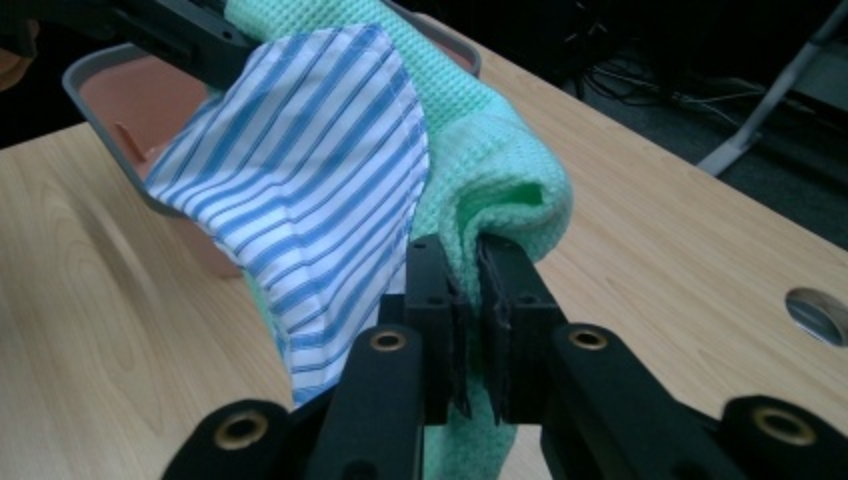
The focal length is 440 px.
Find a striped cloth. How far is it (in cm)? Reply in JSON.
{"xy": [291, 169], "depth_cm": 14.1}
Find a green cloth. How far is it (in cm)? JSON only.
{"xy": [499, 187], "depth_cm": 9.7}
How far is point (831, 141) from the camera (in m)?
1.584
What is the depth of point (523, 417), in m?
0.076
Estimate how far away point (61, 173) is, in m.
0.370
